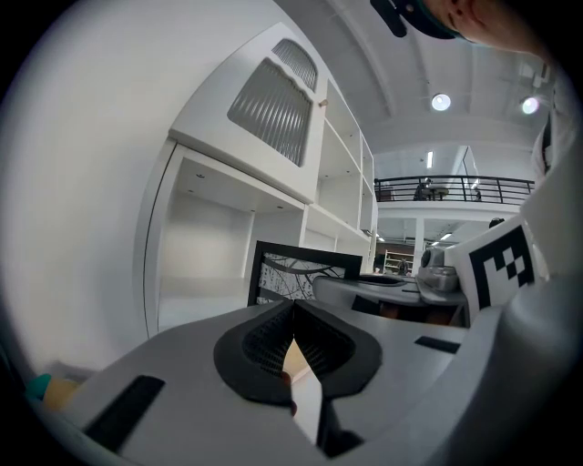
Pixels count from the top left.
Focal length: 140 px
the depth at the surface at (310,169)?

30 centimeters, roughly.

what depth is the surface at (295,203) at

The depth is 30 centimeters.

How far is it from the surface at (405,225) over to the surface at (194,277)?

My estimate is 535 centimeters.

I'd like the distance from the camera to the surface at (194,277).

Maybe 34 centimeters.

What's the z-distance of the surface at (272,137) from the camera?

The depth is 22 centimeters.

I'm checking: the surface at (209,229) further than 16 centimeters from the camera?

Yes.

